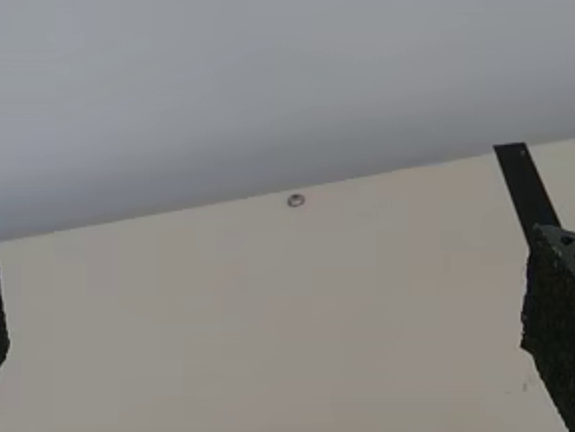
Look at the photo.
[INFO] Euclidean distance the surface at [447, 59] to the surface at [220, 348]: 29.3 centimeters
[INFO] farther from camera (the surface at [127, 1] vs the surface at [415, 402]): the surface at [127, 1]
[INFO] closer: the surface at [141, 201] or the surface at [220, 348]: the surface at [220, 348]
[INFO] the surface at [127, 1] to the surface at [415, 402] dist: 36.3 centimeters
